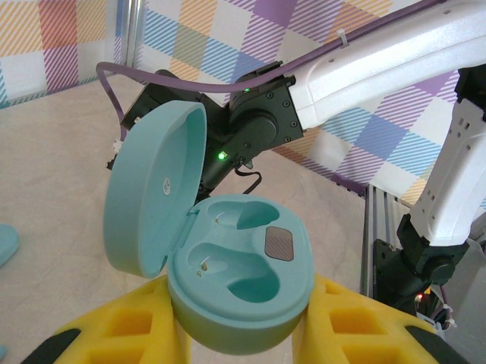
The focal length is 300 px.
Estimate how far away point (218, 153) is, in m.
0.304
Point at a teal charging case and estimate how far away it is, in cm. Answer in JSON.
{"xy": [235, 250], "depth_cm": 8.4}
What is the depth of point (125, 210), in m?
0.066
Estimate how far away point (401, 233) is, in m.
0.471
